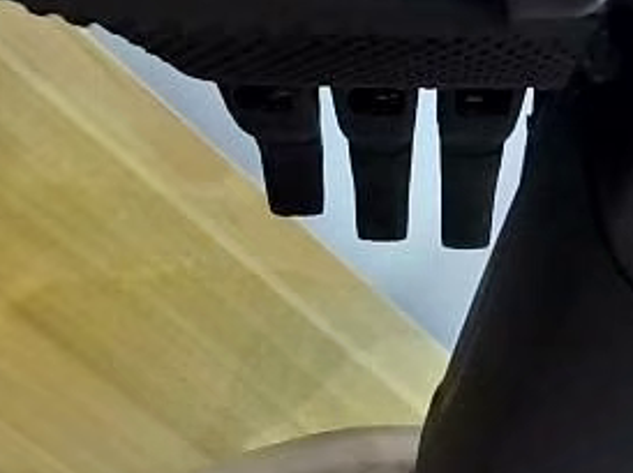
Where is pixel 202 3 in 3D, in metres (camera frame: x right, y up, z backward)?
(-0.009, 0.020, -0.061)

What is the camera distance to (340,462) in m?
0.142

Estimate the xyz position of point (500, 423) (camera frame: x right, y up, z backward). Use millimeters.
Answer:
(19, -19, -71)

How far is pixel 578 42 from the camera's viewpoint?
0.195 ft

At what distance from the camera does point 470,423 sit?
7.5 cm

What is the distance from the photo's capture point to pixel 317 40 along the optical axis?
0.071 metres

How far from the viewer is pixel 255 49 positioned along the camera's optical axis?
78mm

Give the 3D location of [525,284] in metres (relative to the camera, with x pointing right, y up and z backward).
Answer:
(0.020, -0.005, -0.065)

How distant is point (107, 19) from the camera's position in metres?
0.066

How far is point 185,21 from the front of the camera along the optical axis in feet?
0.212

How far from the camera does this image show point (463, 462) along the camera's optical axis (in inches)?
3.05

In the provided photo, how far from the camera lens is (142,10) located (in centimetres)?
6.3
